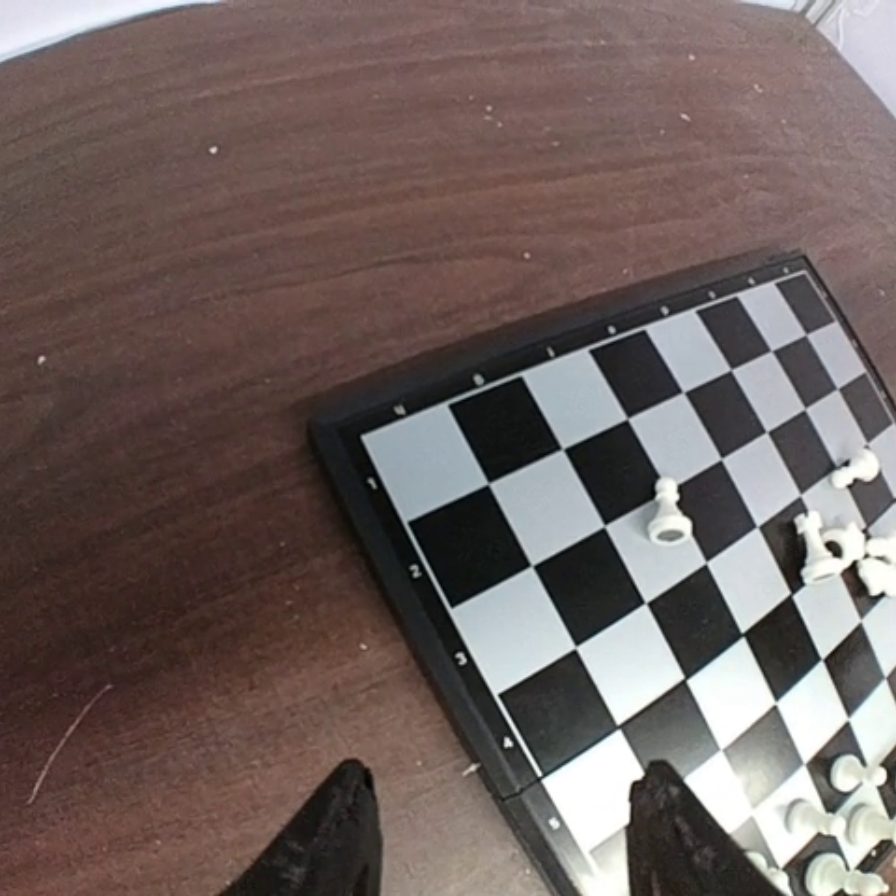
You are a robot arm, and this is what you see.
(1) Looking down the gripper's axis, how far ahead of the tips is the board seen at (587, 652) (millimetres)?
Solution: 99 millimetres
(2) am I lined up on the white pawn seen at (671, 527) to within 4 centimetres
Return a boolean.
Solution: false
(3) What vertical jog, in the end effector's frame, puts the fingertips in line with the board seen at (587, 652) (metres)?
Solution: down by 0.056 metres
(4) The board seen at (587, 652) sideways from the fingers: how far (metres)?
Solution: right by 0.028 metres
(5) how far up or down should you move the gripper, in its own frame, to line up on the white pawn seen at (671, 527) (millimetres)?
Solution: down by 21 millimetres
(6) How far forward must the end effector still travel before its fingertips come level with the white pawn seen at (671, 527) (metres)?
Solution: 0.124 metres
